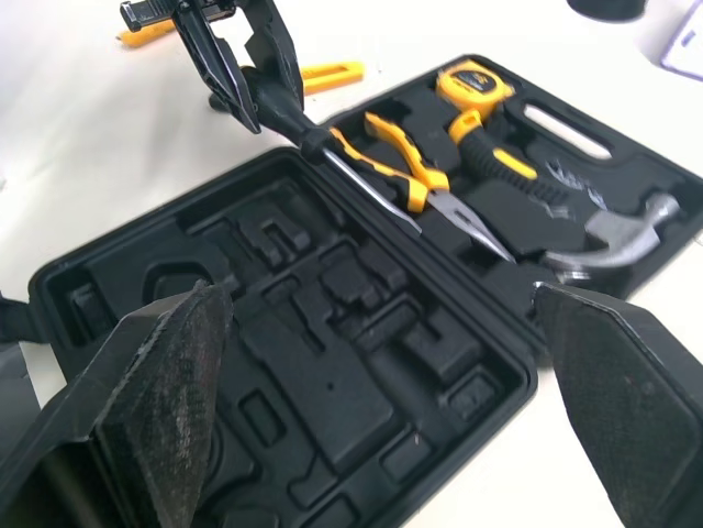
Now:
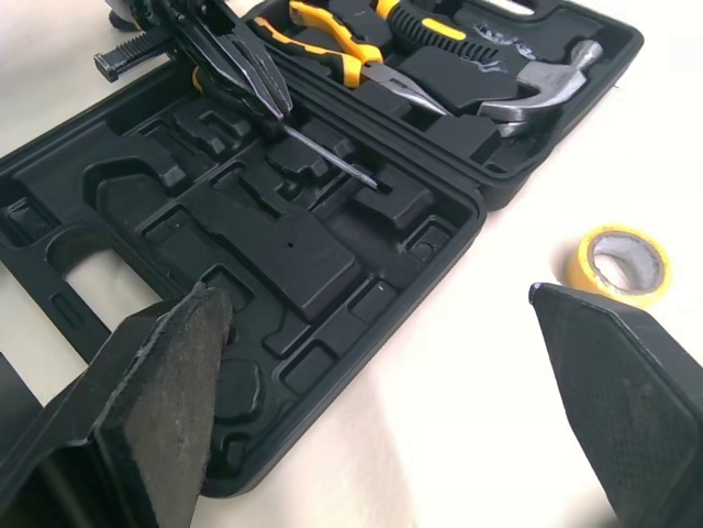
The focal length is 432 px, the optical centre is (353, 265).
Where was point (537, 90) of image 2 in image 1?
[606, 244]
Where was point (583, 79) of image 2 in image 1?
[656, 239]
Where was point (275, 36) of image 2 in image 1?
[346, 150]
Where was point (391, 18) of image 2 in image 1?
[463, 143]
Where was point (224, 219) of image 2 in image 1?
[270, 342]
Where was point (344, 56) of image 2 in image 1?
[411, 180]
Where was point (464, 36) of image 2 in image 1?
[534, 174]
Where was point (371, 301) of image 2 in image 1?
[405, 456]
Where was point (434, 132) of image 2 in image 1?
[491, 280]
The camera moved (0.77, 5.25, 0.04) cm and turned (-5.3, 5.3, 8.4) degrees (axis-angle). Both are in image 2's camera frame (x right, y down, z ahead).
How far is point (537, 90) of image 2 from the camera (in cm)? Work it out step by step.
Match in image 1: (606, 244)
Lens distortion: small
Corrected for the turn = (606, 244) rotated by (5.3, -5.3, -8.4) degrees = (549, 173)
Shift in y = 173 − 90 = 83 px
Pixels from centre = 173 − 265 = -92 px
Depth = (focal length × move down − pixels from centre × move ahead) / shift = (432 × 5.25 − (-92) × 0.04) / 83 = (2268 − (-3.68)) / 83 = 2271.68 / 83 = 27.4 cm
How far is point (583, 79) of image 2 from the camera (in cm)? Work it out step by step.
Match in image 1: (656, 239)
Lens distortion: small
Corrected for the turn = (656, 239) rotated by (5.3, -5.3, -8.4) degrees = (594, 162)
Shift in y = 162 − 79 = 83 px
Pixels from centre = 162 − 265 = -103 px
Depth = (focal length × move down − pixels from centre × move ahead) / shift = (432 × 5.25 − (-103) × 0.04) / 83 = (2268 − (-4.12)) / 83 = 2272.12 / 83 = 27.4 cm
